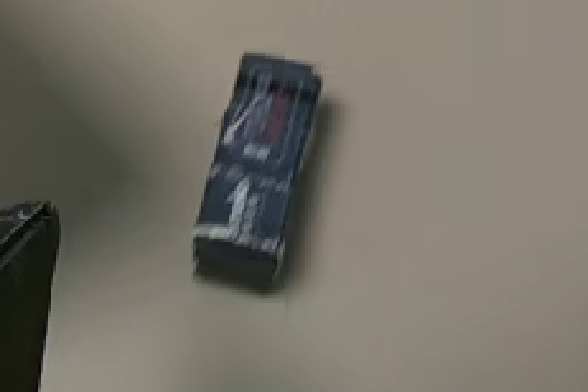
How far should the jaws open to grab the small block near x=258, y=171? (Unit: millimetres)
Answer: My estimate is 16 mm.
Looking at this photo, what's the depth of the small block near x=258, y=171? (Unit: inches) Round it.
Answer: Estimated at 7 in.
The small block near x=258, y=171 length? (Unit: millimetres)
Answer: About 43 mm, I think.
